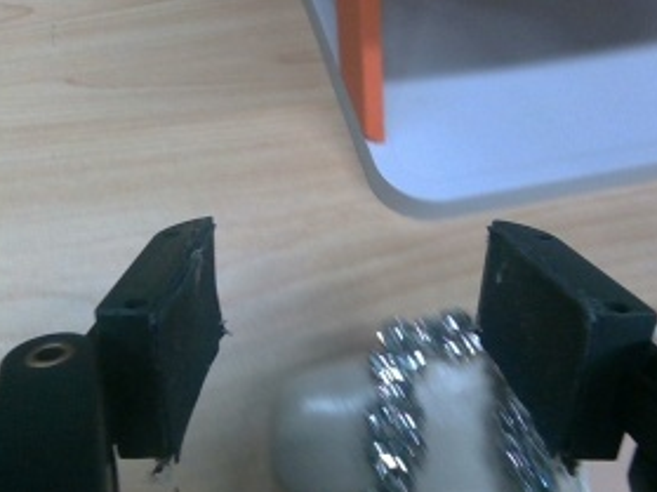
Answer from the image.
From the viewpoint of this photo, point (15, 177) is 186 mm away.
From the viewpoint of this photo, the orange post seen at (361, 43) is 176 mm away.
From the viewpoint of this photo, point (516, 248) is 92 mm away.
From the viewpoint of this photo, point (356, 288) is 174 mm away.
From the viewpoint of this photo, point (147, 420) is 73 mm away.
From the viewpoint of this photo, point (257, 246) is 180 mm away.
